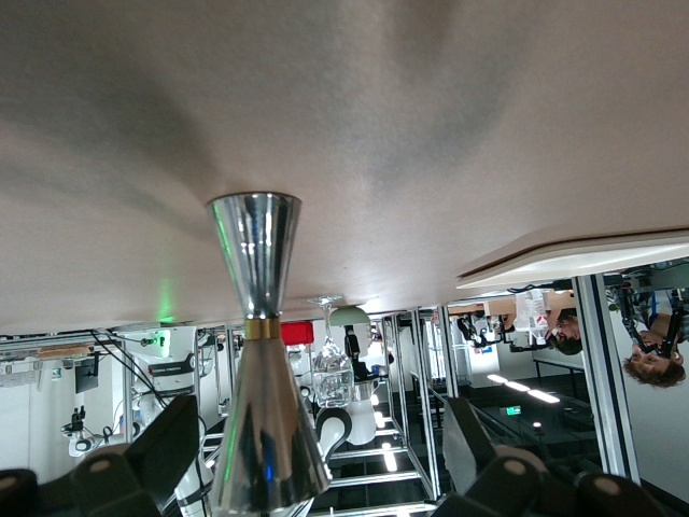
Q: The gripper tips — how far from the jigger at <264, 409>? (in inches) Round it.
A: 1in
